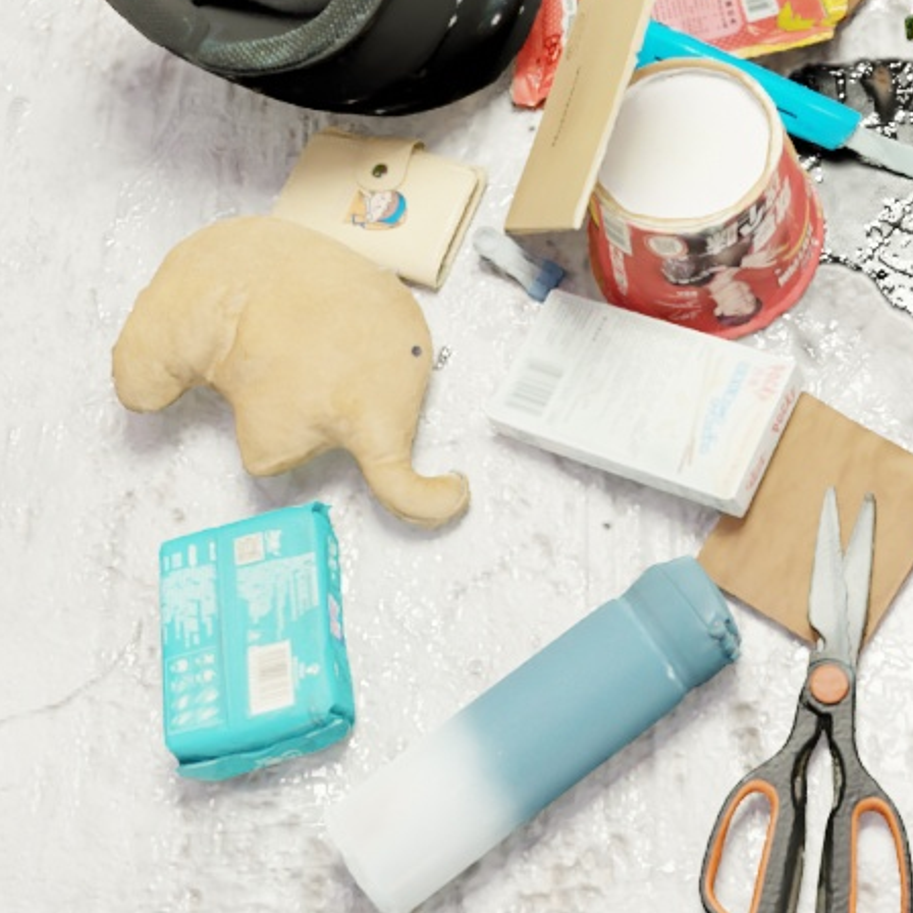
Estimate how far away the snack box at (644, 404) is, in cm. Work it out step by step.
Opposite edges: (516, 353), (776, 445)
Physical size ~ 14.8 cm
Size in the image = sqrt((776 - 516)**2 + (445 - 353)**2) = 276 px
Focal length ~ 1870 px
Depth = focal length * physical size / size in the image = 1870 * 14.8 / 276 = 100.3 cm
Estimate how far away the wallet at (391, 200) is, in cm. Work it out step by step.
Opposite edges: (299, 154), (466, 237)
Physical size ~ 11.0 cm
Size in the image = sqrt((466 - 299)**2 + (237 - 154)**2) = 186 px
Depth = focal length * physical size / size in the image = 1870 * 11.0 / 186 = 110.6 cm
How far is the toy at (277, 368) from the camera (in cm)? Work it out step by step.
Opposite edges: (125, 320), (470, 501)
Physical size ~ 21.4 cm
Size in the image = sqrt((470 - 125)**2 + (501 - 320)**2) = 390 px
Depth = focal length * physical size / size in the image = 1870 * 21.4 / 390 = 102.6 cm
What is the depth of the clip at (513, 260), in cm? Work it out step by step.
Opposite edges: (476, 230), (556, 289)
Physical size ~ 5.7 cm
Size in the image = sqrt((556 - 476)**2 + (289 - 230)**2) = 99 px
Depth = focal length * physical size / size in the image = 1870 * 5.7 / 99 = 107.7 cm
